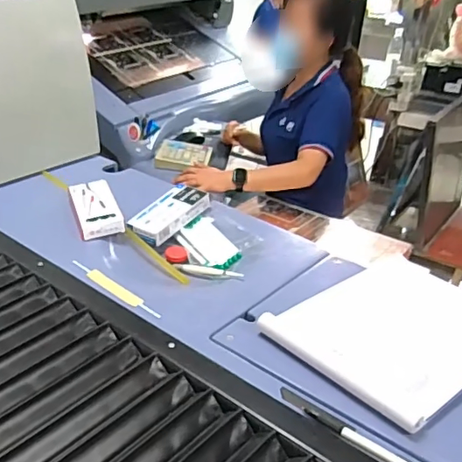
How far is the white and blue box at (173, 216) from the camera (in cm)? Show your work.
Edges: (140, 237), (200, 191)
Physical span: about 13.3 cm
Apparent span = sqrt((200 - 140)^2 + (237 - 191)^2) = 76 px
Focal length: about 530 px
Depth = focal length * physical span / apparent span = 530 * 13.3 / 76 = 92.8 cm
